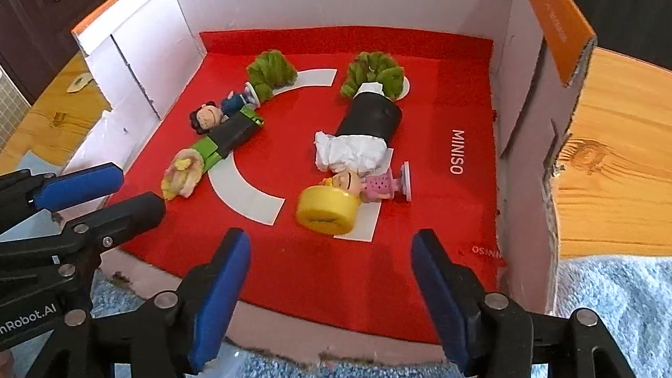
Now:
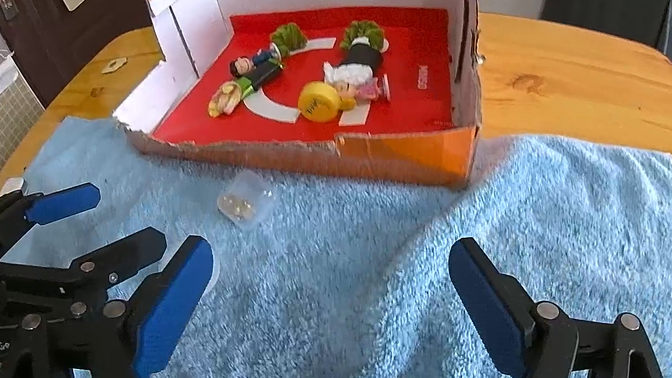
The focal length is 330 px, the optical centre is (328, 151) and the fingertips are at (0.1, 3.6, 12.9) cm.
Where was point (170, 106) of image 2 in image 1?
[125, 162]
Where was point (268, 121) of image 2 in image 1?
[238, 216]
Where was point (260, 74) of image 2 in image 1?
[229, 135]
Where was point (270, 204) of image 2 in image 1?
[239, 360]
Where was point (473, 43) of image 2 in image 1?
[552, 146]
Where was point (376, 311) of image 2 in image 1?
out of view
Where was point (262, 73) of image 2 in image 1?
[231, 133]
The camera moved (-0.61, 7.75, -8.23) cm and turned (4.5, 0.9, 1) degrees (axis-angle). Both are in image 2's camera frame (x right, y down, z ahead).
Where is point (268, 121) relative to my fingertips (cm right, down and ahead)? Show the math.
Match in image 1: (238, 216)
Lens distortion: small
Without the rotation = (238, 216) rotated by (-4.5, -0.9, -1) degrees = (232, 245)
Parallax in y = 245 − 121 = 124 px
Pixels from centre = 245 − 151 = 94 px
Depth = (focal length × move down − pixels from centre × move ahead) / parallax = (330 × 7.75 − 94 × (-8.23)) / 124 = (2557.5 − (-773.62)) / 124 = 3331.12 / 124 = 26.9 cm
Right of the camera = (x − centre x) × depth / focal length = (268 − 328) × 26.9 / 330 = -4.9 cm
Down from the camera = (y − centre y) × depth / focal length = (121 − 151) × 26.9 / 330 = -2.4 cm
Offset = (right, down, depth) − fingertips = (-4.9, -2.4, 26.9) − (0.1, 3.6, 12.9) = (-5.0, -6.0, 14.0) cm
Between the fingers? no
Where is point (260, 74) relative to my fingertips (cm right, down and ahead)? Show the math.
Match in image 1: (229, 135)
Lens distortion: small
Without the rotation = (229, 135) rotated by (-4.5, -0.9, -1) degrees = (223, 163)
Parallax in y = 163 − 74 = 89 px
Pixels from centre = 163 − 151 = 12 px
Depth = (focal length × move down − pixels from centre × move ahead) / parallax = (330 × 7.75 − 12 × (-8.23)) / 89 = (2557.5 − (-98.76)) / 89 = 2656.26 / 89 = 29.8 cm
Right of the camera ≈ -6.4 cm
Down from the camera ≈ -7.2 cm
Offset = (right, down, depth) − fingertips = (-6.4, -7.2, 29.8) − (0.1, 3.6, 12.9) = (-6.5, -10.8, 16.9) cm
Between the fingers? no
